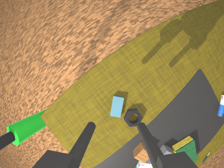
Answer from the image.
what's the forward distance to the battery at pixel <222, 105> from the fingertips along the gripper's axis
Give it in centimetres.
10.5

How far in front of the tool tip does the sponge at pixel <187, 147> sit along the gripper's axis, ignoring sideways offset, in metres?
0.092

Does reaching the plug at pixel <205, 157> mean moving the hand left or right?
right

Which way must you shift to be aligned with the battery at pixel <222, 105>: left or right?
right

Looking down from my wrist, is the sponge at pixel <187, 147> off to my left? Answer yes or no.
no

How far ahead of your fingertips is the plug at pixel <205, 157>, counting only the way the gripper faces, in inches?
4.5

